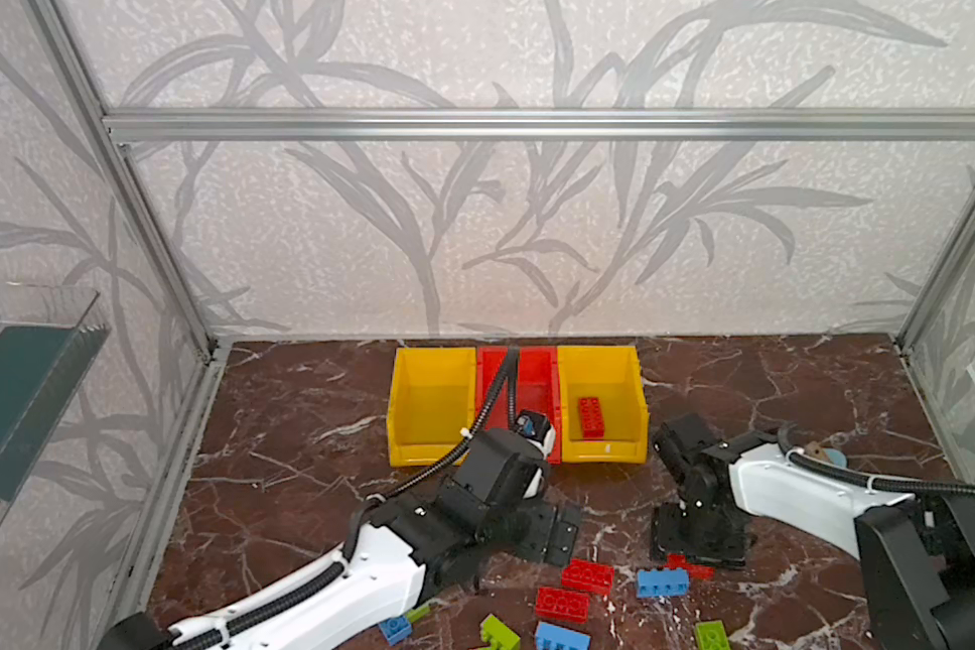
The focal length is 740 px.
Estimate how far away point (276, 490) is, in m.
1.049
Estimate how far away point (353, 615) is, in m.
0.530
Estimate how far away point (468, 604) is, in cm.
94.2
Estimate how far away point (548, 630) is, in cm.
88.4
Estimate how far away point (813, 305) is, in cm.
123.4
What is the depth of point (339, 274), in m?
1.171
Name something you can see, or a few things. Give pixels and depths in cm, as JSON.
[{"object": "blue lego brick", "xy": [666, 581], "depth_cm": 93.5}, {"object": "red lego brick", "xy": [569, 606], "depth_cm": 91.8}, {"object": "green lego brick", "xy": [493, 631], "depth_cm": 88.9}]
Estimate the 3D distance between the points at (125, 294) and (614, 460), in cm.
73.5
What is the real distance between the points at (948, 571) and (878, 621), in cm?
6.7
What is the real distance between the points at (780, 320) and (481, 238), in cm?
52.9
